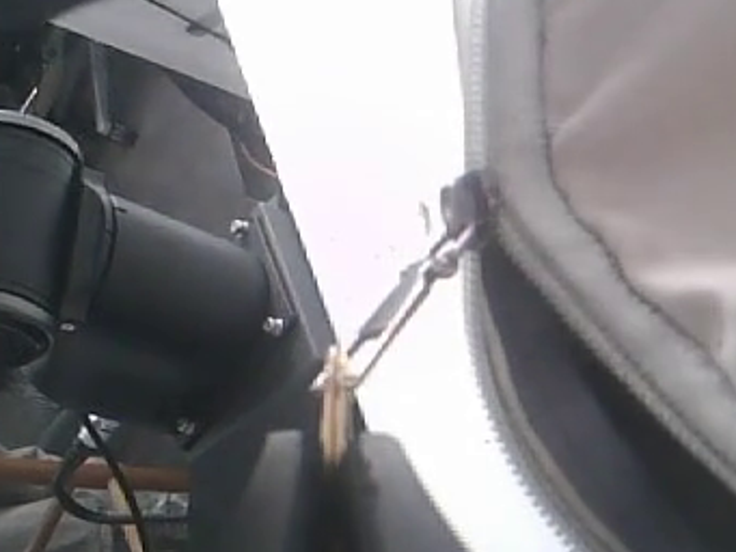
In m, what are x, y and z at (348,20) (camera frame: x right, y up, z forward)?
(-0.010, 0.130, 0.537)

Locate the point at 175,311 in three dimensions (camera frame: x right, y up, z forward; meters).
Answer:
(-0.082, -0.015, 0.453)

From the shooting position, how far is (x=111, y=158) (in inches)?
105.87

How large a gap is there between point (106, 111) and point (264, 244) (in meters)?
2.31

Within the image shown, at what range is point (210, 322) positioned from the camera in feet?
1.52

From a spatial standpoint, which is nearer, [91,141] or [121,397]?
[121,397]

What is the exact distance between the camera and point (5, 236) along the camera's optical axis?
406mm

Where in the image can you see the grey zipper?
(512, 391)

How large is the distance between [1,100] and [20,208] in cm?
237.1

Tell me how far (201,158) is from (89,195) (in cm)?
185.9

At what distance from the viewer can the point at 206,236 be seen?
1.578ft

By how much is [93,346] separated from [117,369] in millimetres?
19

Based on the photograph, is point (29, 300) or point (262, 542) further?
point (29, 300)

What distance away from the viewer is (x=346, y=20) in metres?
0.54

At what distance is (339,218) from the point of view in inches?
19.12

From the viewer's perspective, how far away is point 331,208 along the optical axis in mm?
495

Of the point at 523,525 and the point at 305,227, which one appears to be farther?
the point at 305,227

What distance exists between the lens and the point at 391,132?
476 mm
